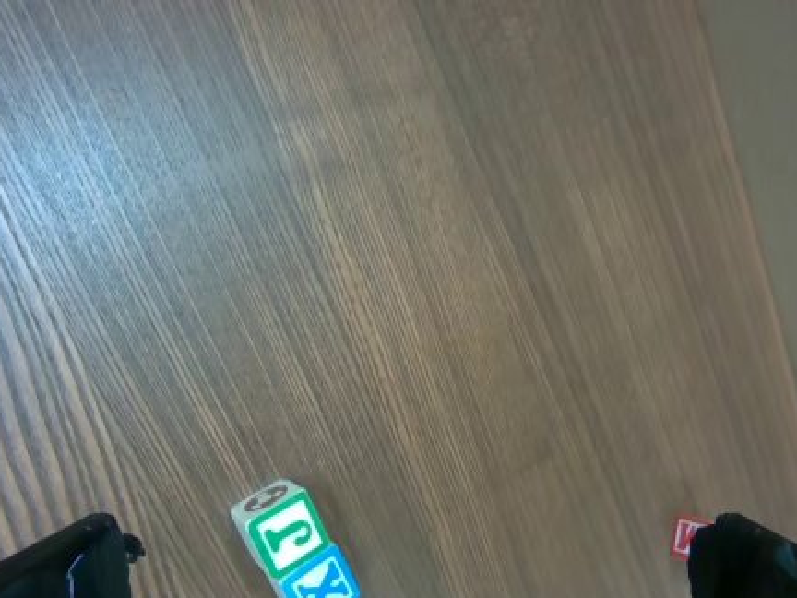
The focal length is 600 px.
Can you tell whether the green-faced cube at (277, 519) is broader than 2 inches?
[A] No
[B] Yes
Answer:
A
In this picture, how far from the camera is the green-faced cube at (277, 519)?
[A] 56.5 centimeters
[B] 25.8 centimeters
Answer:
B
